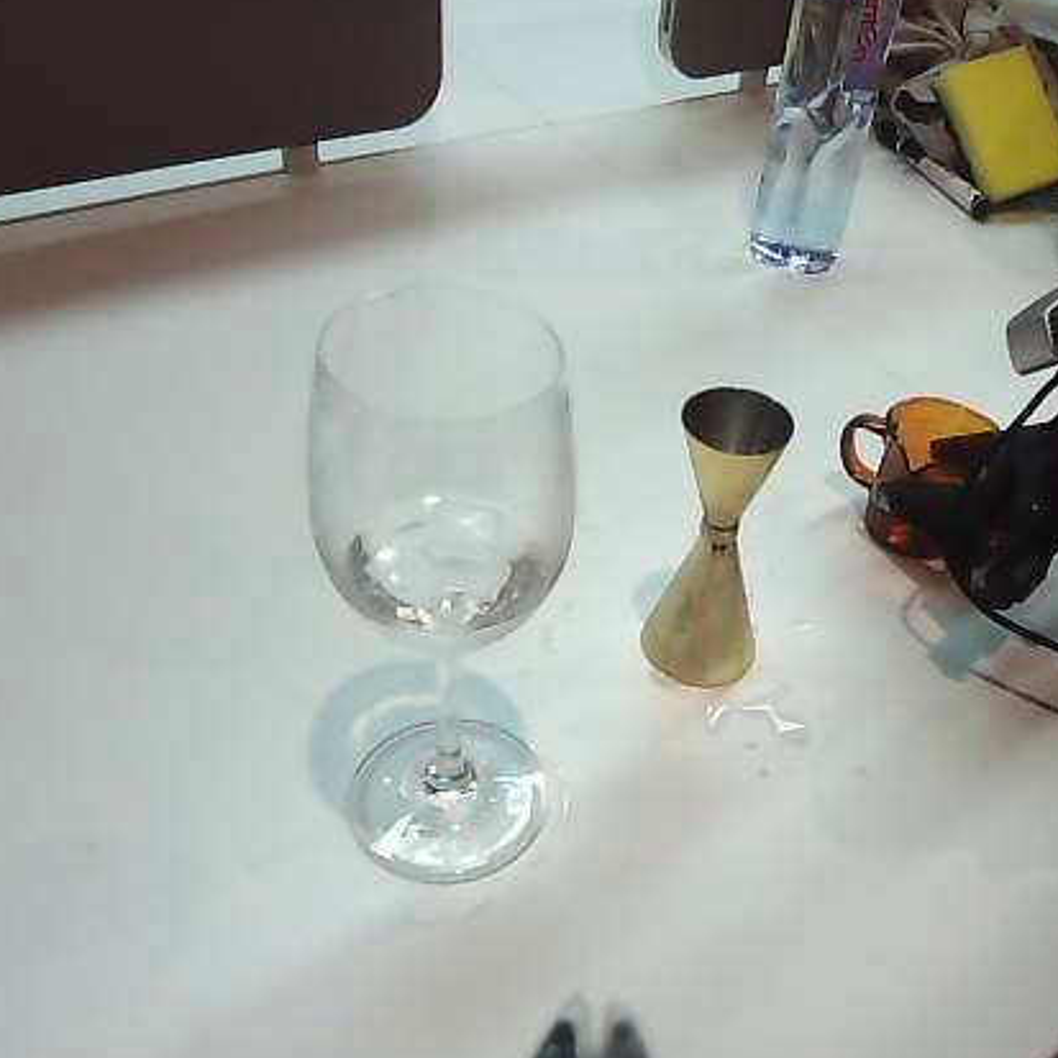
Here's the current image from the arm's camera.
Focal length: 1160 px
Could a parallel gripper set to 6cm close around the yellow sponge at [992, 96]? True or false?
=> False
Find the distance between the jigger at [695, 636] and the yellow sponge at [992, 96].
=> 580mm
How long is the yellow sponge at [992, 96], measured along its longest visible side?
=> 101mm
